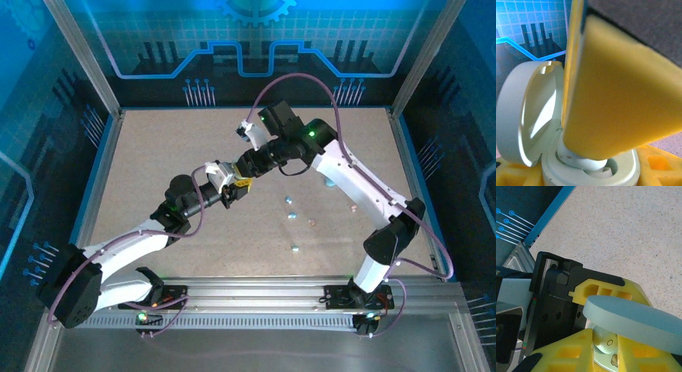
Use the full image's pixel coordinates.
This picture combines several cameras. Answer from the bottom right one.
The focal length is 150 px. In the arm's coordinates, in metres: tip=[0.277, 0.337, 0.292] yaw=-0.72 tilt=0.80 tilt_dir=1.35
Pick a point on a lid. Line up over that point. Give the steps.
Lid: at (645, 325)
Spot straight below the gripper: (605, 336)
Gap right in the picture ≈ 0.030 m
Gap up in the picture ≈ 0.009 m
Picture right, in the arm's axes = (cos(yaw), sin(yaw)) = (cos(-0.72), sin(-0.72)) = (0.752, -0.659)
Picture up, in the arm's axes = (-sin(yaw), cos(yaw)) = (0.659, 0.752)
Move = gap right × picture right + gap up × picture up = 0.030 × (0.752, -0.659) + 0.009 × (0.659, 0.752) = (0.028, -0.013) m
Target = tip + move = (0.277, 0.337) + (0.028, -0.013) = (0.305, 0.324) m
Distance to move = √(0.028² + (-0.013)²) = 0.031 m
Lined up already (within 0.02 m)? 0.031 ≥ 0.02, so no
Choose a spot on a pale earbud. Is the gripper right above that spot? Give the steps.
Pale earbud: at (609, 341)
Spot straight below the gripper: (605, 336)
Gap right in the picture ≈ 0.004 m
Gap up in the picture ≈ -0.002 m
Picture right, in the arm's axes = (cos(yaw), sin(yaw)) = (cos(-0.72), sin(-0.72)) = (0.752, -0.659)
Picture up, in the arm's axes = (-sin(yaw), cos(yaw)) = (0.659, 0.752)
Move = gap right × picture right + gap up × picture up = 0.004 × (0.752, -0.659) + (-0.002) × (0.659, 0.752) = (0.002, -0.004) m
Target = tip + move = (0.277, 0.337) + (0.002, -0.004) = (0.279, 0.333) m
Distance to move = √(0.002² + (-0.004)²) = 0.004 m
Lined up (within 0.02 m)? 0.004 < 0.02, so yes
